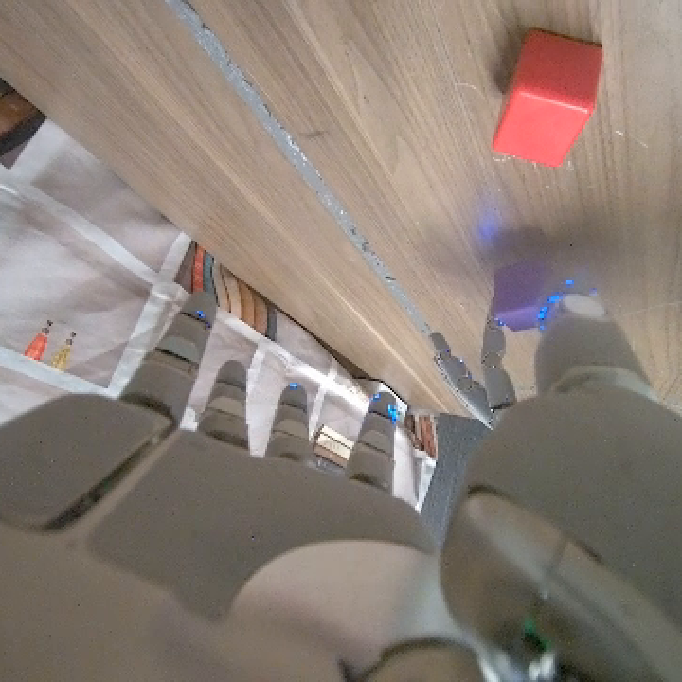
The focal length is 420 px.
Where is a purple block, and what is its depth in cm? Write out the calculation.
Pixel: (521, 281)
Edges: (520, 262), (520, 328)
Span in pixels = 328 - 262 = 66 px
True span ≈ 5.2 cm
Distance = focal length * true span / span in pixels = 420 * 5.2 / 66 = 33.1 cm
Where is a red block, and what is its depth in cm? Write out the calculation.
Pixel: (556, 86)
Edges: (509, 87), (591, 112)
Span in pixels = sqrt((591 - 509)^2 + (112 - 87)^2) = 86 px
True span ≈ 4.2 cm
Distance = focal length * true span / span in pixels = 420 * 4.2 / 86 = 20.5 cm
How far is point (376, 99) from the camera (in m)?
0.292
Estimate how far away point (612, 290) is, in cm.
38.9
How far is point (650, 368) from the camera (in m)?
0.490
